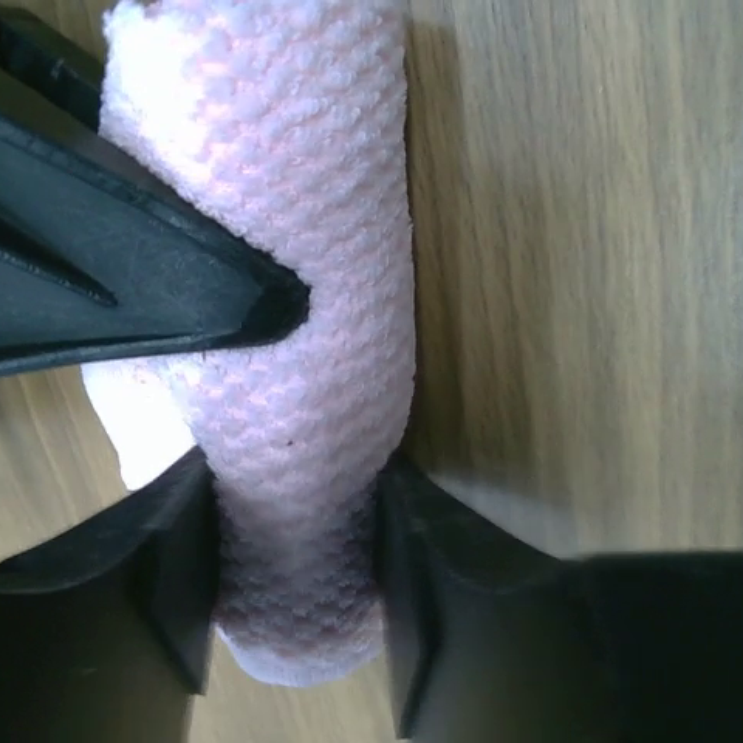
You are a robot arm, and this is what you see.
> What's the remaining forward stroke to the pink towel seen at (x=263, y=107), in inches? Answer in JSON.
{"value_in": 0.5}
